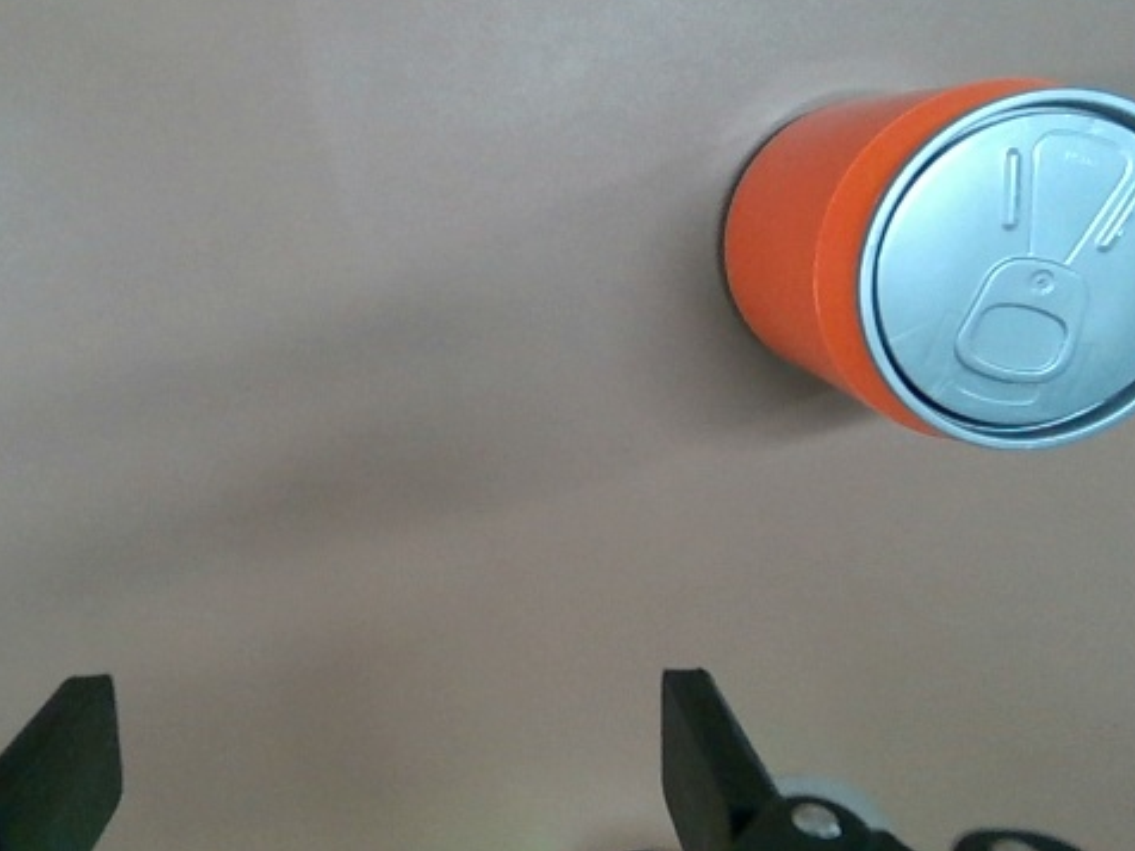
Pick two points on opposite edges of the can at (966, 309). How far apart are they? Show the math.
True size ≈ 16.6 cm
Opposite edges: (966, 84), (966, 439)
Size in the image = 439 - 84 = 355 px
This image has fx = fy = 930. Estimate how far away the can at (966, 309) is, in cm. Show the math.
Distance = focal length * true size / size in the image = 930 * 16.6 / 355 = 43.5 cm
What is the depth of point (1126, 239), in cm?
41.0
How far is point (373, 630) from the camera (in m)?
0.684
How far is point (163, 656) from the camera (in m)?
0.693
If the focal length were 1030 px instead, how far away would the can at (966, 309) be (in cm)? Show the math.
Distance = focal length * true size / size in the image = 1030 * 16.6 / 355 = 48.2 cm
